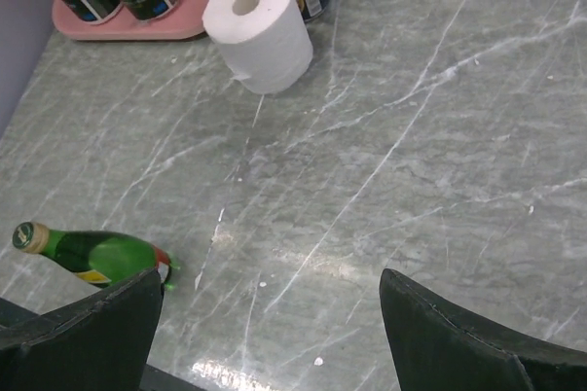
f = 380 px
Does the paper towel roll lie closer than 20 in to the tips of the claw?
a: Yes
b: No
a: Yes
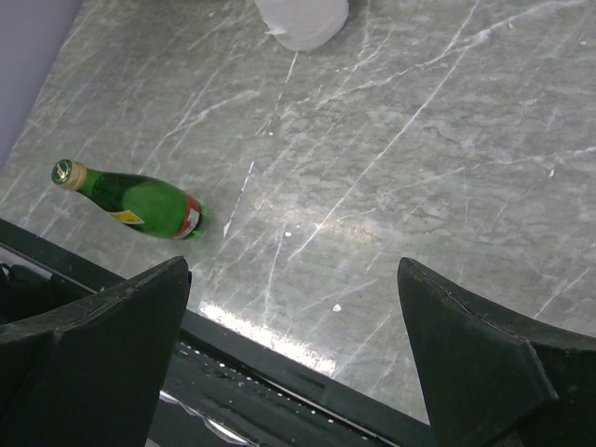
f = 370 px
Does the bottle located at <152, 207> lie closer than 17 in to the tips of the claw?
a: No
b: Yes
b: Yes
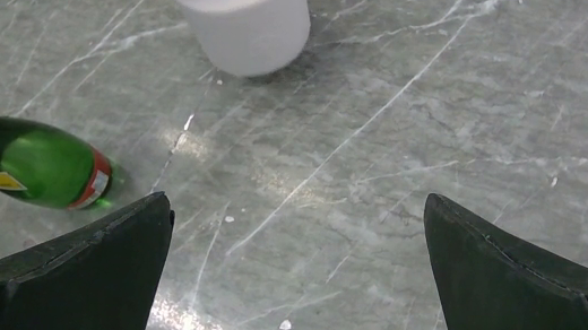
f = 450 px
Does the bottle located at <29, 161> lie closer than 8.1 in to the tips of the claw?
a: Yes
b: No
b: No
